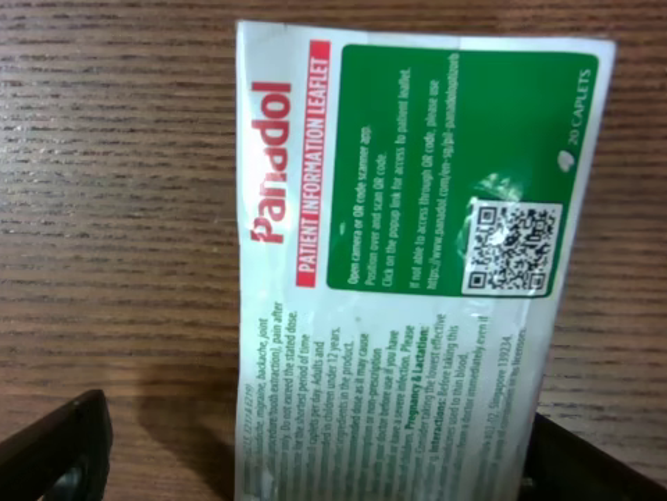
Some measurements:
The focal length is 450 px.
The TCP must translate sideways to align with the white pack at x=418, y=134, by 15 millimetres to the right.
